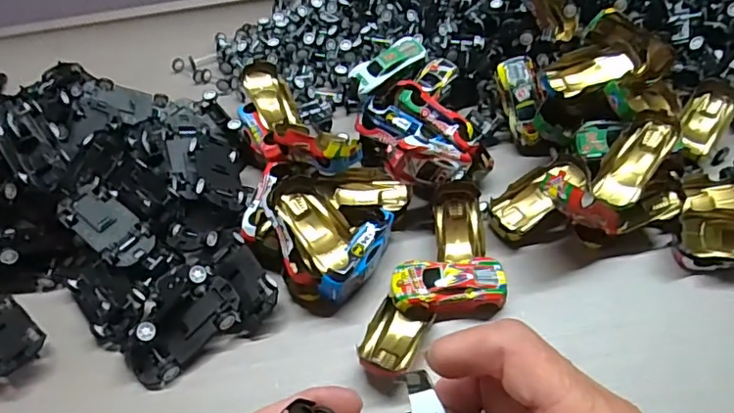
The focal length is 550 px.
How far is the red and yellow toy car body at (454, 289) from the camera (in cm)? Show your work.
Edge pixels: (388, 294), (507, 289)
Real size: about 6.7 cm
Apparent size = sqrt((507 - 388)^2 + (294 - 289)^2) = 119 px
Depth = focal length * real size / apparent size = 550 * 6.7 / 119 = 31.0 cm
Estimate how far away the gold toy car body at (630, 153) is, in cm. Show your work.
Edge pixels: (665, 113), (606, 201)
Real size: about 6.5 cm
Apparent size = sqrt((665 - 606)^2 + (201 - 113)^2) = 106 px
Depth = focal length * real size / apparent size = 550 * 6.5 / 106 = 33.7 cm
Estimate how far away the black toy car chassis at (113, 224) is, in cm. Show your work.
Edge pixels: (66, 197), (140, 260)
Real size: about 5.8 cm
Apparent size = sqrt((140 - 66)^2 + (260 - 197)^2) = 97 px
Depth = focal length * real size / apparent size = 550 * 5.8 / 97 = 32.9 cm
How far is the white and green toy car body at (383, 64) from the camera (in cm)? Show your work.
Edge pixels: (353, 89), (424, 46)
Real size: about 6.3 cm
Apparent size = sqrt((424 - 353)^2 + (89 - 46)^2) = 83 px
Depth = focal length * real size / apparent size = 550 * 6.3 / 83 = 41.7 cm
